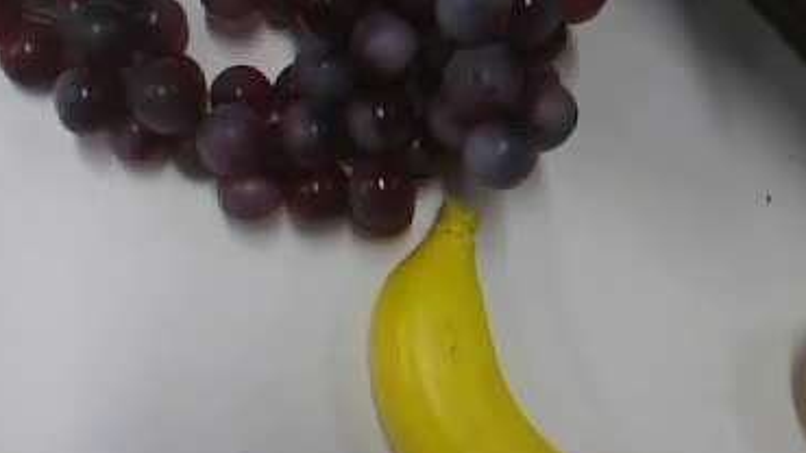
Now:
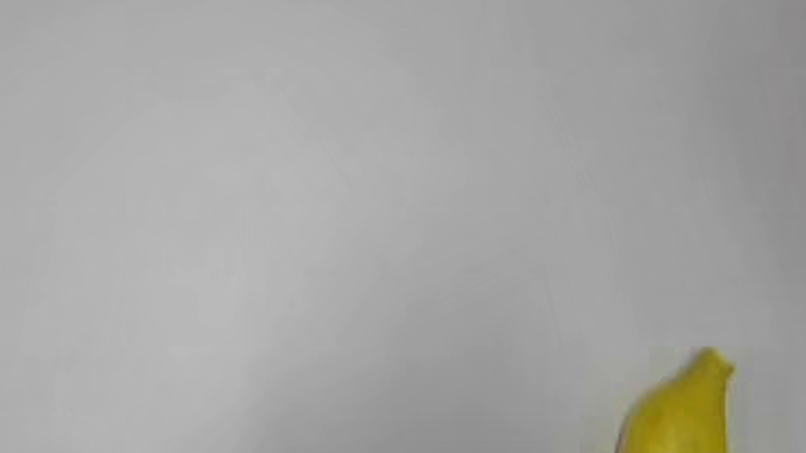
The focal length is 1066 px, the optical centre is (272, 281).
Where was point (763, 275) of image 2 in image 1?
hidden
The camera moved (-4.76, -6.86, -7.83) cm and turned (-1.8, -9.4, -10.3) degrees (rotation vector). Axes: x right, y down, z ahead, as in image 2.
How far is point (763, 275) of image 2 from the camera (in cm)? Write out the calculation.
Match in image 1: hidden, so can't triangulate
Depth by eye ≈ 39.5 cm
